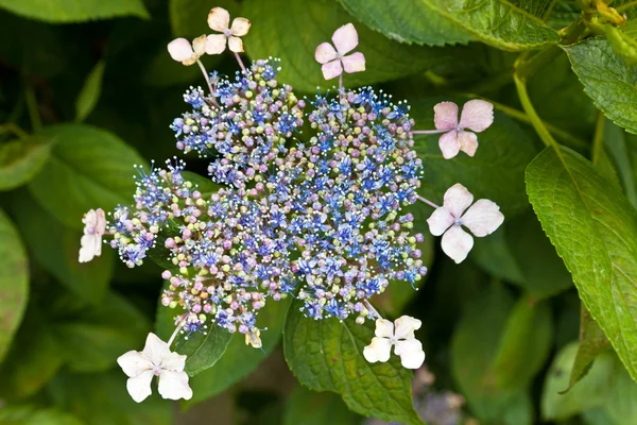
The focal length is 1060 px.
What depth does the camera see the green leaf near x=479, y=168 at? Around 0.405 metres.
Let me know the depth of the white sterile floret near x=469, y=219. Around 0.364 metres.
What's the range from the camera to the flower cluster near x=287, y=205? Around 0.349 metres.
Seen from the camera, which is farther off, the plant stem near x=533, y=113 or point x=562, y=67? Point x=562, y=67.
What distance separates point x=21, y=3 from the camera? Around 0.458 metres.
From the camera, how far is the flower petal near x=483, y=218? Around 0.363 metres.
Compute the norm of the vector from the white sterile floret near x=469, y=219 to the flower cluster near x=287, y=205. Around 0.064 metres.
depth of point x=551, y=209 Around 0.357 metres.
